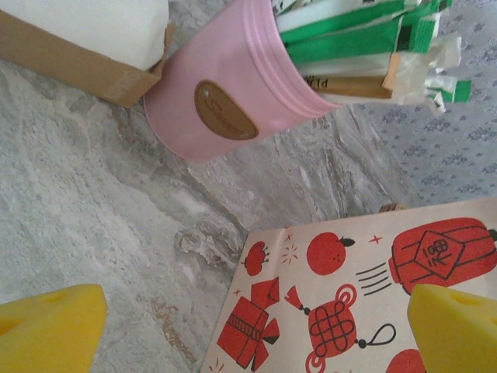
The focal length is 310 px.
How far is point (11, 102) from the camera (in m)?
0.206
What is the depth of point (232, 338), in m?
0.264
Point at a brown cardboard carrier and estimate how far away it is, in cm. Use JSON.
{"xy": [119, 83], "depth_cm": 22.7}
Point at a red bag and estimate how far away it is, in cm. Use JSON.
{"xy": [446, 252], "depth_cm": 18.5}
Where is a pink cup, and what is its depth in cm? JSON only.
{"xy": [231, 89], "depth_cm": 20.4}
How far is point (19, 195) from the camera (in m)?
0.200
